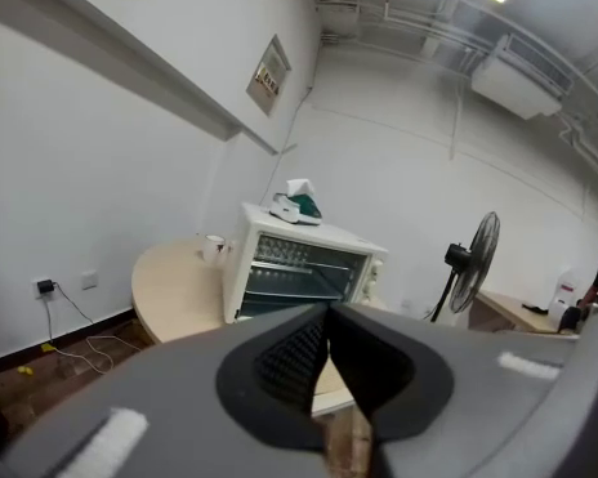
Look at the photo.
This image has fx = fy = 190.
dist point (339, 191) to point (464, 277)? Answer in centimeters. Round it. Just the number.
132
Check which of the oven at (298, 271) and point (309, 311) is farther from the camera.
oven at (298, 271)
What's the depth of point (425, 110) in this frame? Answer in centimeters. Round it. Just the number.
155
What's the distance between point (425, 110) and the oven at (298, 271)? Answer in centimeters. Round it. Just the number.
218
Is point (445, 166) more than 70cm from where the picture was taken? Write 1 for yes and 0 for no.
1
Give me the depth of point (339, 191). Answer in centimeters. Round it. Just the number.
187
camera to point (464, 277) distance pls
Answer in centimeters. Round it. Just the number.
100
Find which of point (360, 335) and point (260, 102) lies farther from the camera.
point (260, 102)
